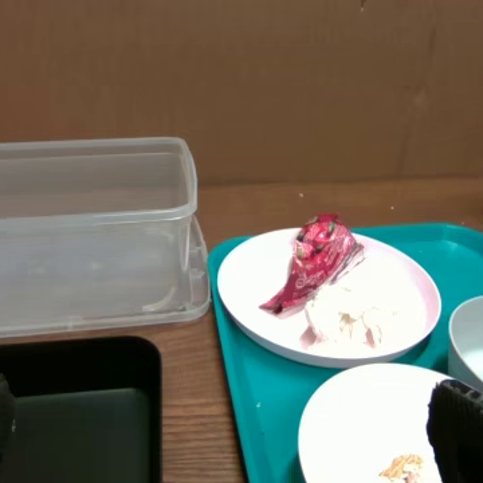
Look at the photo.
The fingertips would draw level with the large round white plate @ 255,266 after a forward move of 11.6 inches.
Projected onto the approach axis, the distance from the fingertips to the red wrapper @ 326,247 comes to 11.6 inches.
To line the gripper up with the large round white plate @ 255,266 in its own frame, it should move 1.2 inches right and 5.2 inches down.
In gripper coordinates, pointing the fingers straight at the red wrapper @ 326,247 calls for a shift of 3.8 inches right and 4.4 inches down.
